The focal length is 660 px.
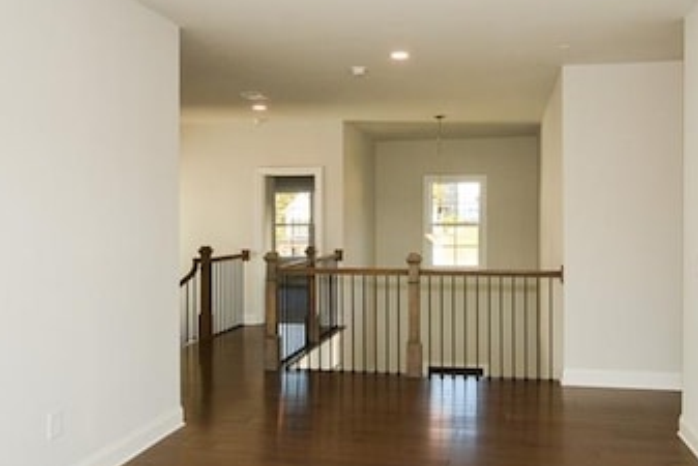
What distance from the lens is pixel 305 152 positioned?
8397 millimetres

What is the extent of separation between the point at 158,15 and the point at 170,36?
0.18 meters

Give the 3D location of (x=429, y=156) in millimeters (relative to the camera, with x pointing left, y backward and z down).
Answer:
(-1288, -10284, -1196)

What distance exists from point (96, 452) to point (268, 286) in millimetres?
2640

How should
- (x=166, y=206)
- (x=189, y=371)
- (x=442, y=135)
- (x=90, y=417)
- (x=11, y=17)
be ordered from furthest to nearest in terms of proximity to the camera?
(x=442, y=135) > (x=189, y=371) > (x=166, y=206) > (x=90, y=417) > (x=11, y=17)

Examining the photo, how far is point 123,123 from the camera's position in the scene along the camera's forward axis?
377 centimetres

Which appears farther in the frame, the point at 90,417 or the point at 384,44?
the point at 384,44

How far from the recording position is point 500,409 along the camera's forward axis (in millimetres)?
4646

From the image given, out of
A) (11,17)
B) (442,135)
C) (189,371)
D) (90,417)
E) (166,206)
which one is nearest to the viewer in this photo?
(11,17)

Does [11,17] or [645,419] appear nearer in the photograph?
[11,17]

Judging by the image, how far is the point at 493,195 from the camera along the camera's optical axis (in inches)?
396

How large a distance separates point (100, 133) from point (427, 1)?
6.15ft

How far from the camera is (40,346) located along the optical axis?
10.2ft

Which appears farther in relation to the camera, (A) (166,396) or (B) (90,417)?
(A) (166,396)

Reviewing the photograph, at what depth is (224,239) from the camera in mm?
8658

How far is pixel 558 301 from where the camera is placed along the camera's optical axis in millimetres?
5693

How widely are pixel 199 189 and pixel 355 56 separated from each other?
4358 millimetres

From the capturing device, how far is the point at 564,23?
3.97 meters

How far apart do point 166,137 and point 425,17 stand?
68.7 inches

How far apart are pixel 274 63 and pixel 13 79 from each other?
2503 millimetres

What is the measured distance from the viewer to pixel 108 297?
363 centimetres

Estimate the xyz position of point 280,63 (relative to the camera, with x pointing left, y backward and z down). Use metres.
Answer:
(0.51, -5.20, -1.31)

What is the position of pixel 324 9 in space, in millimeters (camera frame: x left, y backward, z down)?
(129, -3817, -1274)
